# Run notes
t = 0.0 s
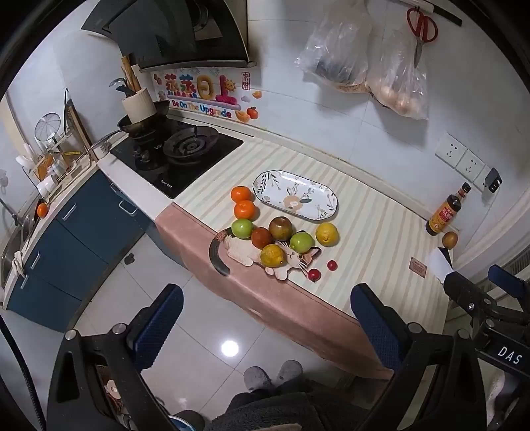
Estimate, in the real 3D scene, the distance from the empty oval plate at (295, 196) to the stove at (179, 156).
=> Approximately 18.6 inches.
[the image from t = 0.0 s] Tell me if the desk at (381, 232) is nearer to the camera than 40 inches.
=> yes
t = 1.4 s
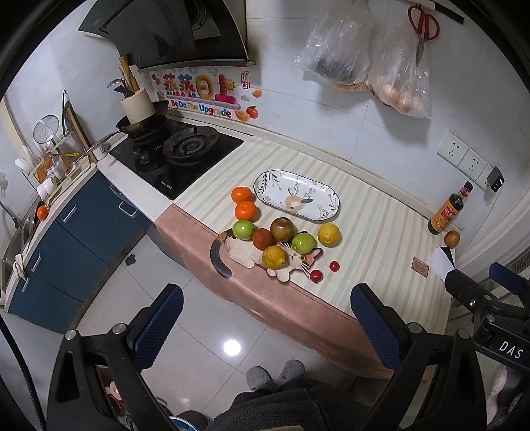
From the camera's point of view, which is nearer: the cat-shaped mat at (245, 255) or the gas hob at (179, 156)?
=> Going with the cat-shaped mat.
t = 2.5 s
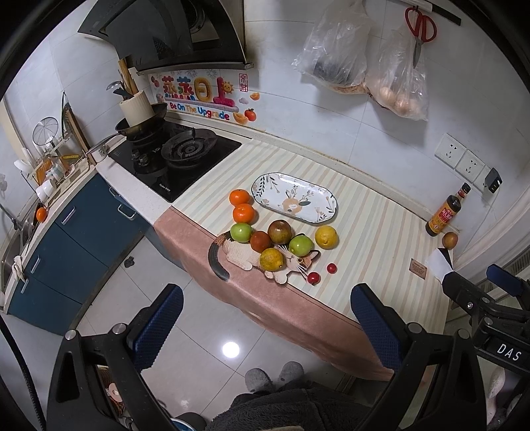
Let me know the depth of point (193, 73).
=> Close to 28.5 inches.
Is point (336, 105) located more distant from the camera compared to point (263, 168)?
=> no
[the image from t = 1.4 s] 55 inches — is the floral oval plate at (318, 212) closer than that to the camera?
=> yes
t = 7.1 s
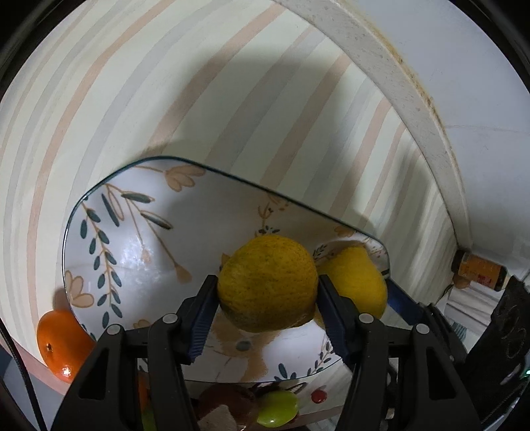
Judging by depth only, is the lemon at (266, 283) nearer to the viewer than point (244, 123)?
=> yes
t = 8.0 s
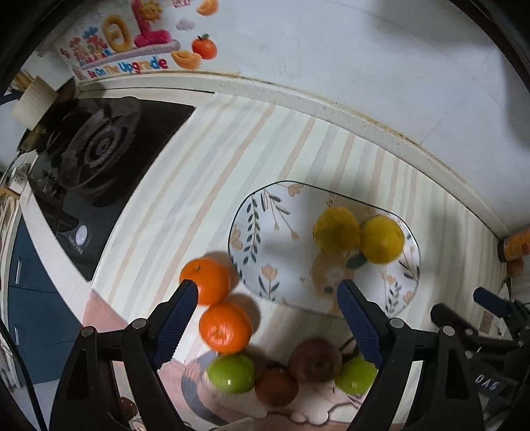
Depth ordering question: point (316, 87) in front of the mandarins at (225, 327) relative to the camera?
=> no
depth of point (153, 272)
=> Close to 10.4 inches.
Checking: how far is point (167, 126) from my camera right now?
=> The camera is 13.3 inches from point (167, 126).
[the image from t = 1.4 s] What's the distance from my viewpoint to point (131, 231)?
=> I'd say 51.5 inches.
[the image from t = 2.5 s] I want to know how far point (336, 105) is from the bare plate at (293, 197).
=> I get 13.6 inches.
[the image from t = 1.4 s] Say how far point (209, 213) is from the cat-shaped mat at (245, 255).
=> My estimate is 7.3 inches.
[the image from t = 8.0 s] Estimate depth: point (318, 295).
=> That's 9.6 inches.
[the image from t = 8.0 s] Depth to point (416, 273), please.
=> The camera is 9.1 inches from point (416, 273).
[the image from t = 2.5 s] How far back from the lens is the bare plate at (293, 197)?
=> Its depth is about 25.7 inches.
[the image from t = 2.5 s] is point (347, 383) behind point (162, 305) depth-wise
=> yes
